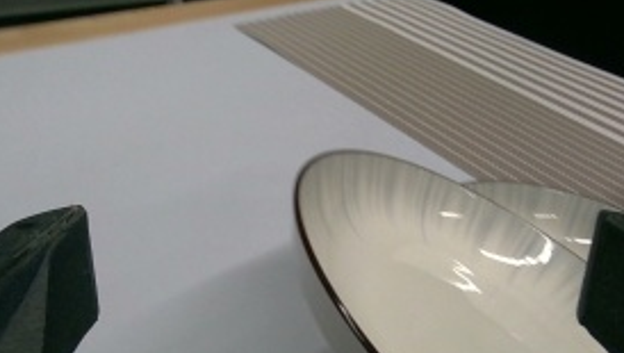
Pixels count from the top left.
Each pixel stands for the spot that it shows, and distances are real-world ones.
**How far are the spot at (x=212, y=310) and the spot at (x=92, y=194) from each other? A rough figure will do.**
11 cm.

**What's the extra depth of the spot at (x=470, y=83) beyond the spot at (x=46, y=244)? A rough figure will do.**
39 cm.

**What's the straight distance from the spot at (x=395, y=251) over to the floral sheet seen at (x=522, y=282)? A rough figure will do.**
The camera can't see the floral sheet from here.

